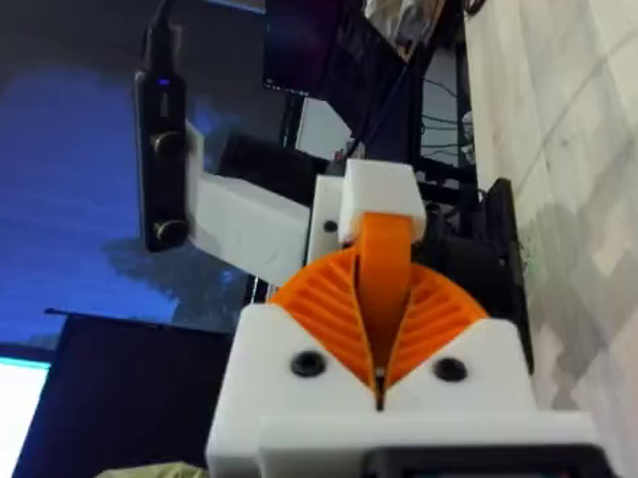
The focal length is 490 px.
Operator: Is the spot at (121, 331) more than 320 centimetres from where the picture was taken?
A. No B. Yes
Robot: A
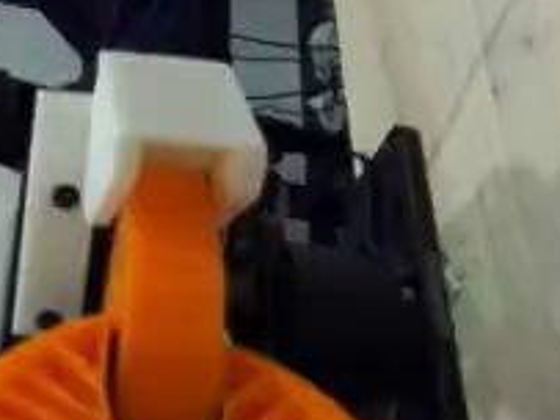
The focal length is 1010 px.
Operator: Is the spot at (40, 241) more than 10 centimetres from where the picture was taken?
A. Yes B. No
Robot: A
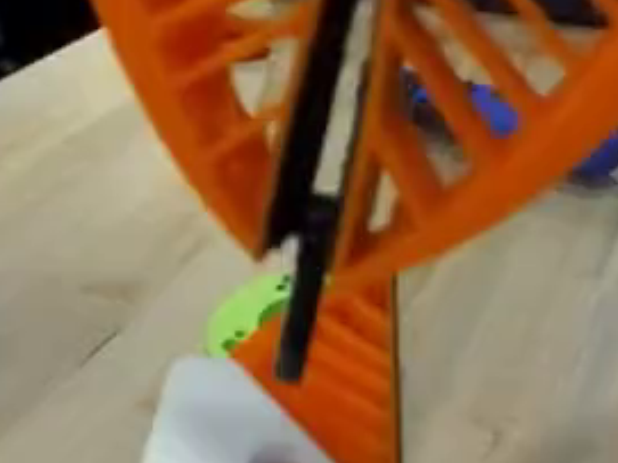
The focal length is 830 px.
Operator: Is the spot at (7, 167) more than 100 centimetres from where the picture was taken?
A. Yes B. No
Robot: B
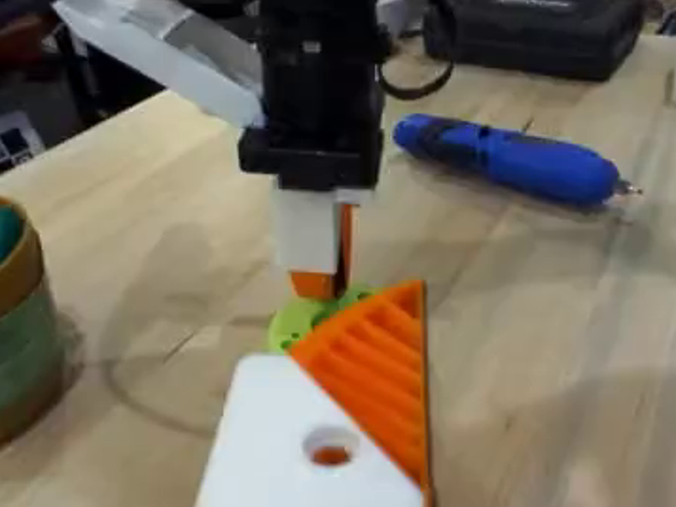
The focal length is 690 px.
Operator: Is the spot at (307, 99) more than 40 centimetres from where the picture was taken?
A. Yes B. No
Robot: B
